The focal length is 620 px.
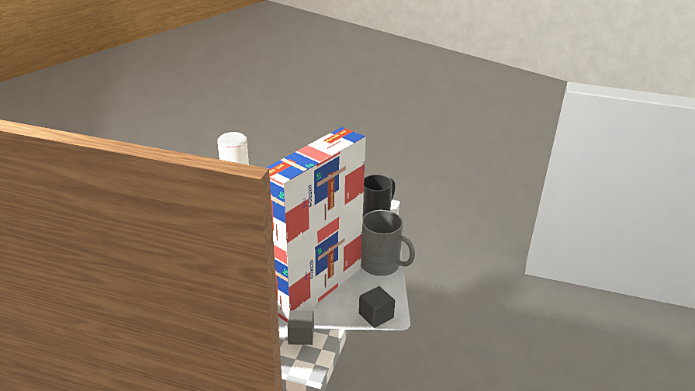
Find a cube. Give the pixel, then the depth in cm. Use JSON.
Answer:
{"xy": [300, 327], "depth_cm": 104.0}

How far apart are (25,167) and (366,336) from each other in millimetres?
1692

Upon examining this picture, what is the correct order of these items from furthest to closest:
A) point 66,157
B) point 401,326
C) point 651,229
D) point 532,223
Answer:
point 532,223 → point 651,229 → point 401,326 → point 66,157

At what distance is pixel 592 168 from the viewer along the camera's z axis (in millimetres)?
2172

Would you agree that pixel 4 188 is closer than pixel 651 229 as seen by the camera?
Yes

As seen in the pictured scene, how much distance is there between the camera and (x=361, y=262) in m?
1.235

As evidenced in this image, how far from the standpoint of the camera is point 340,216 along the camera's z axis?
109.8 cm

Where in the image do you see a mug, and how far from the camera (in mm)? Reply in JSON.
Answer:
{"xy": [383, 246], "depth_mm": 1175}

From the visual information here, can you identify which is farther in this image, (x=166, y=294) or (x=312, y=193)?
(x=312, y=193)

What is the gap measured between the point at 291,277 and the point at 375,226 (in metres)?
0.257

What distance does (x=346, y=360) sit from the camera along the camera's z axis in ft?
6.922

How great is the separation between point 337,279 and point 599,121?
131.3cm

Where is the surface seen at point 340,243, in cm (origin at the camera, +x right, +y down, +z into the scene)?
(-1.2, 8.9, 113.6)

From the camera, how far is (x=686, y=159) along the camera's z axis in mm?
2056

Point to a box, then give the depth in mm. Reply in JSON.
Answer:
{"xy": [317, 219], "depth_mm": 1045}

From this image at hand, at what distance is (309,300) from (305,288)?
36 mm

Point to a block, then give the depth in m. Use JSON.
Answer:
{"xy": [376, 306], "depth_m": 1.079}

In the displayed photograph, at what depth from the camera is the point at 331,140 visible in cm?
105.3

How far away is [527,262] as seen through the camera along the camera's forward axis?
2503mm

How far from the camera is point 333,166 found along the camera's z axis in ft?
3.358

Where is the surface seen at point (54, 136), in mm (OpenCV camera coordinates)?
(-292, -58, 621)
